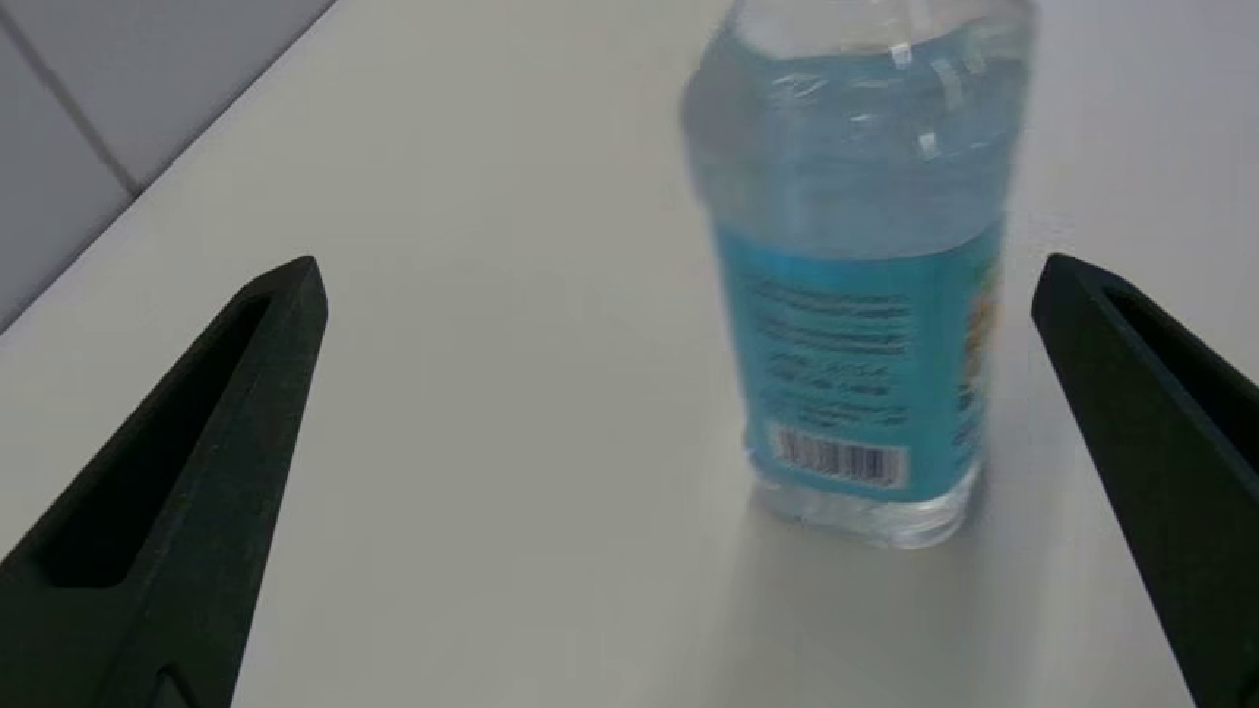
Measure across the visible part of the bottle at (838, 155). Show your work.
Actual size ≈ 5.5 cm
Edges: (684, 136), (1011, 178)
Size in the image = √((1011 - 684)² + (178 - 136)²) = 330 px
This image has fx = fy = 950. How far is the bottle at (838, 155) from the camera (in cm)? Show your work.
Depth = focal length × actual size / size in the image = 950 × 5.5 / 330 = 15.8 cm
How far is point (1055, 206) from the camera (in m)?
0.31
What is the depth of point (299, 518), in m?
0.29
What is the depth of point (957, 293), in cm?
16.8
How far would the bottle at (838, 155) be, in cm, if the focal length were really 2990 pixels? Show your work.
Depth = focal length × actual size / size in the image = 2990 × 5.5 / 330 = 49.8 cm
